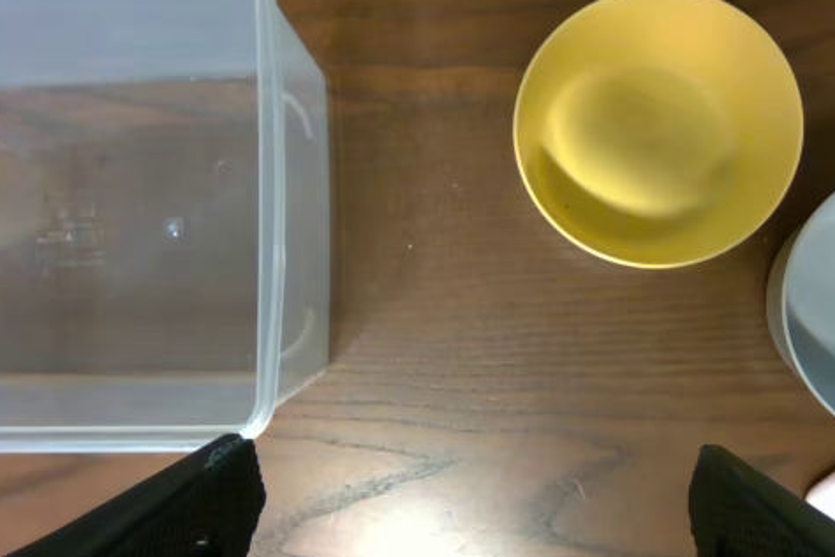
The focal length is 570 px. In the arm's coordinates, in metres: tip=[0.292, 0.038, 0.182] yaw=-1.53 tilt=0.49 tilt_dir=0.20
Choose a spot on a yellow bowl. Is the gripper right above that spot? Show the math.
Yellow bowl: at (657, 106)
Where the gripper would land: (502, 370)
Gap right in the image ≈ 0.076 m
Gap up in the image ≈ 0.131 m
Image right, in the arm's axes = (cos(yaw), sin(yaw)) = (cos(-1.53), sin(-1.53)) = (0.041, -0.999)
Image up, in the arm's axes = (-sin(yaw), cos(yaw)) = (0.999, 0.041)
Move = gap right * image right + gap up * image up = 0.076 * (0.041, -0.999) + 0.131 * (0.999, 0.041) = (0.134, -0.071) m
New position = tip + move = (0.292, 0.038) + (0.134, -0.071) = (0.426, -0.033) m
Length of the move = sqrt(0.134^2 + (-0.071)^2) = 0.152 m
Lined up (within 0.02 m)? 0.152 >= 0.02, so no
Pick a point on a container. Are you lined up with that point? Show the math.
Container: at (117, 101)
Where the gripper would land: (502, 370)
Gap right in the image ≈ -0.208 m
Gap up in the image ≈ 0.142 m
Image right, in the arm's axes = (cos(yaw), sin(yaw)) = (cos(-1.53), sin(-1.53)) = (0.041, -0.999)
Image up, in the arm's axes = (-sin(yaw), cos(yaw)) = (0.999, 0.041)
Move = gap right * image right + gap up * image up = -0.208 * (0.041, -0.999) + 0.142 * (0.999, 0.041) = (0.133, 0.214) m
New position = tip + move = (0.292, 0.038) + (0.133, 0.214) = (0.425, 0.252) m
Length of the move = sqrt(0.133^2 + 0.214^2) = 0.252 m
Lined up (within 0.02 m)? 0.252 >= 0.02, so no
